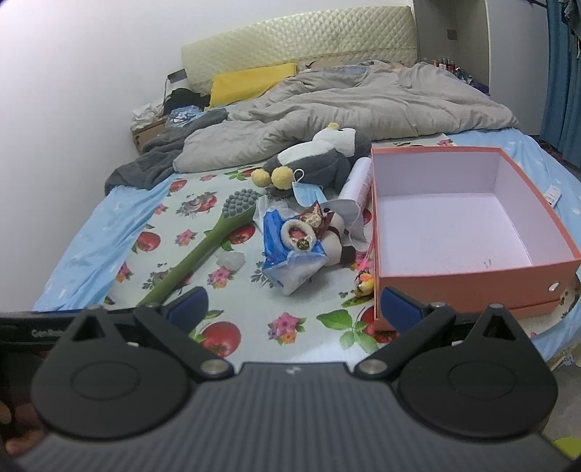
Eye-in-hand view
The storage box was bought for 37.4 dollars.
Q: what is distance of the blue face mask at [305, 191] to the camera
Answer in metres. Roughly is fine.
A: 0.56 m.
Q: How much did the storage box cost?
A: It cost 37.4 dollars.
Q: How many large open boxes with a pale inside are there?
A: There is one.
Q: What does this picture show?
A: A robot's black gripper reaches towards a bed with a floral cover, where a large open box, a long green brush and a pile of small items lie in front of a rumpled grey duvet.
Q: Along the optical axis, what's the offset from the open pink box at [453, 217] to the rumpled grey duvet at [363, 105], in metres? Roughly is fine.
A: 0.33 m.
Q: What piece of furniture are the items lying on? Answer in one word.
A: Bed
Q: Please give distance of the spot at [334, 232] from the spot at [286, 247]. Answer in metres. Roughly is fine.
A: 0.10 m.
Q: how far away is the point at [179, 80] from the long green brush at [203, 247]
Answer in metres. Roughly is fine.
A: 2.04 m.
